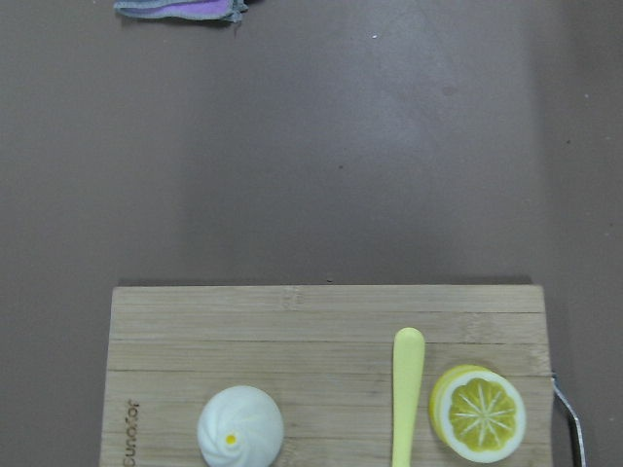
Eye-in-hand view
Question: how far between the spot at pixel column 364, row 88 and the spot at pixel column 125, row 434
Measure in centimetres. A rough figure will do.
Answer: 34 centimetres

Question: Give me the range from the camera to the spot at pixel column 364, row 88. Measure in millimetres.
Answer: 389 millimetres

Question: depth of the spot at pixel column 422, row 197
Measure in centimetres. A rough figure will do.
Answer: 37 centimetres

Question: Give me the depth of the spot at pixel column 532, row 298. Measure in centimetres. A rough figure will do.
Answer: 33 centimetres

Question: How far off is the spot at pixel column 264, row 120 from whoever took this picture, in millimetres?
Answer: 392 millimetres

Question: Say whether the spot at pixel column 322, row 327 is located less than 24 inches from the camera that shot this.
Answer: yes

